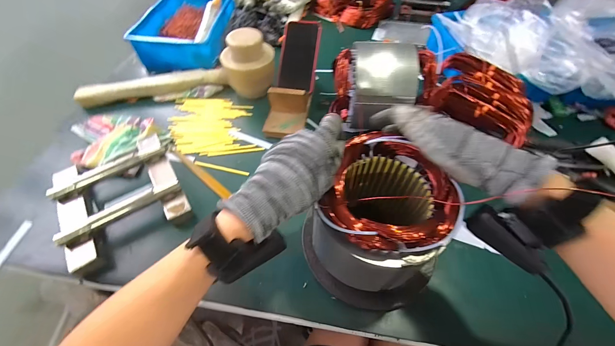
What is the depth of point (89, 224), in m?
0.427
